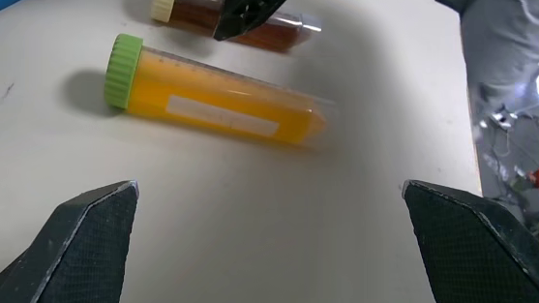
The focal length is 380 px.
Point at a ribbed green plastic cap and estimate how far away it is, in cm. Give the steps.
Position in the image: (127, 45)
Edge pixels: (112, 104), (130, 35)
Span in pixels = sqrt((130 - 112)**2 + (104 - 35)**2) = 71 px
Actual span ~ 3.4 cm
Distance from the camera = focal length * actual span / span in pixels = 380 * 3.4 / 71 = 18.2 cm
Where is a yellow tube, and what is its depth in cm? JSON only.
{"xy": [170, 87], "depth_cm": 18.0}
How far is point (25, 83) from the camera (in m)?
0.180
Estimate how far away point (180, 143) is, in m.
0.185
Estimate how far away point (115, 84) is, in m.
0.173
